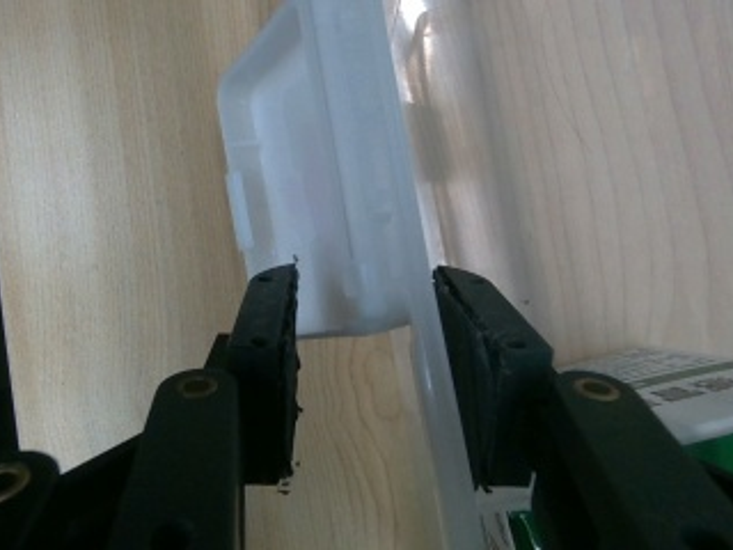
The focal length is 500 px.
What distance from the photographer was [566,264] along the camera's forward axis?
18.0 centimetres

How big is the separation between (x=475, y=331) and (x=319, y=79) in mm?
48

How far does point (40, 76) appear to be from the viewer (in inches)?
6.79

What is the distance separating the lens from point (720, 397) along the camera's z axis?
0.102 meters

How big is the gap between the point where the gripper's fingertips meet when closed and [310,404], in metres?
0.073

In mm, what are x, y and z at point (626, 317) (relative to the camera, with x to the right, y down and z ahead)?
(89, 15, 180)

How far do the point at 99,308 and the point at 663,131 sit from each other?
21.0 cm

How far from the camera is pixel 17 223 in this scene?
0.554ft

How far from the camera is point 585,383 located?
7.3 centimetres

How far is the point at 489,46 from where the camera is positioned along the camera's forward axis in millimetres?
183

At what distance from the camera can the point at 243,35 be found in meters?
0.179

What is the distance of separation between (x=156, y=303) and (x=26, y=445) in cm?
6.8

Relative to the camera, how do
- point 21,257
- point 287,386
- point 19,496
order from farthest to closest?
point 21,257
point 287,386
point 19,496

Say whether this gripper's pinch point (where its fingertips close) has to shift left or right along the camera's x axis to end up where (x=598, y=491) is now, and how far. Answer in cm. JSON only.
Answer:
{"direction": "right", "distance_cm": 2.6}

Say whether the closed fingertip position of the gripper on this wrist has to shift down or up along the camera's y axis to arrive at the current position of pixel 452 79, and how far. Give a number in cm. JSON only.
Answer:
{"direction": "up", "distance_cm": 7.7}

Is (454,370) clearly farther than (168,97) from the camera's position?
No

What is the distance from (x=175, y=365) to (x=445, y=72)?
14.2 centimetres

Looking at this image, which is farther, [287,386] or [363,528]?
[363,528]

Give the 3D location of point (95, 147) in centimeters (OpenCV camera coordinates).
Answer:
(-9.9, -4.6, 17.2)

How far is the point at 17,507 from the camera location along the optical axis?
4.9 cm

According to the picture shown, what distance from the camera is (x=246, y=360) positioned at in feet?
0.241

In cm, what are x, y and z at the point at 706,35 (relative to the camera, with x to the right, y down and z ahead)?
(12.1, -8.6, 18.8)

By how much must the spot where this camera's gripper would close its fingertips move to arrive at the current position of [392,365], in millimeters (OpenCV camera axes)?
(10, 25, 62)

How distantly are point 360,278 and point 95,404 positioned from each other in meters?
0.136

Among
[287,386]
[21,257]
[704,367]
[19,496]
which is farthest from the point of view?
[21,257]

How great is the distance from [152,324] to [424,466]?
0.107m
